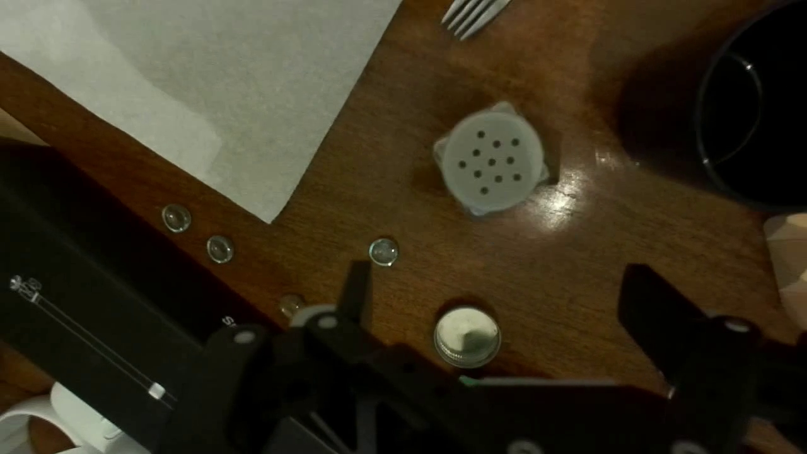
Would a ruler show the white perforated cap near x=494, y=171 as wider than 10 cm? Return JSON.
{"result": false}
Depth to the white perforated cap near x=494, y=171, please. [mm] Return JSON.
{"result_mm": 188}
